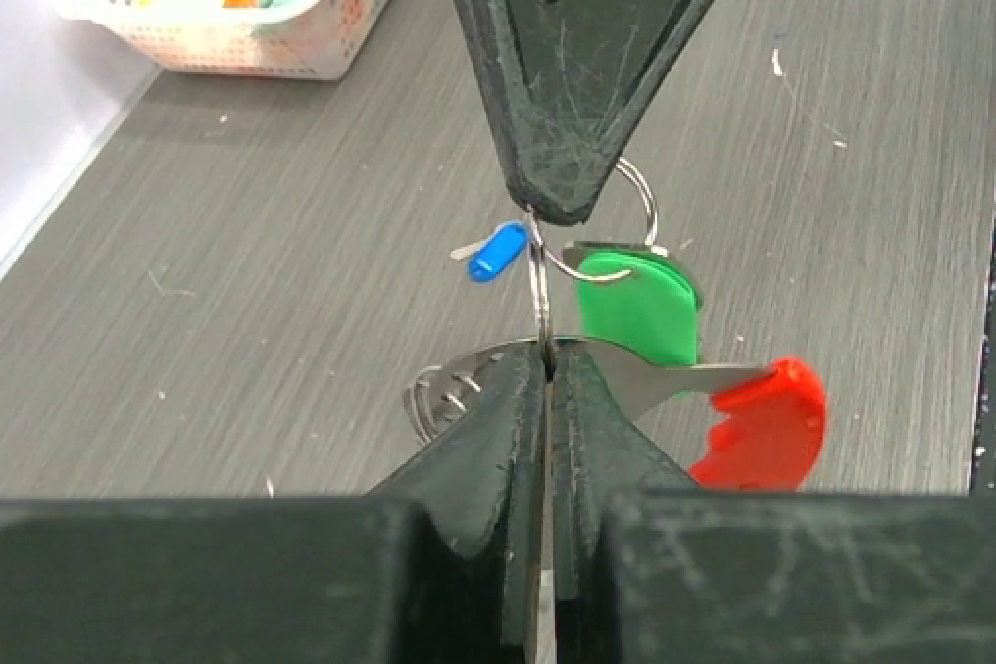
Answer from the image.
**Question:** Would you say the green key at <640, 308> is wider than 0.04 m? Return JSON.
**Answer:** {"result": false}

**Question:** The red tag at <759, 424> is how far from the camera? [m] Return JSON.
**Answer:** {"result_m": 0.183}

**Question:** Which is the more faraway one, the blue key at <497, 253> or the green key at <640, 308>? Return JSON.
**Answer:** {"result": "blue key"}

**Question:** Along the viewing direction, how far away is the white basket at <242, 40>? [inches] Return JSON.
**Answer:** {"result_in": 25.8}

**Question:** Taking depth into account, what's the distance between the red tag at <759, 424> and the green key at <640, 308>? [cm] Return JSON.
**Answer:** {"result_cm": 4.9}

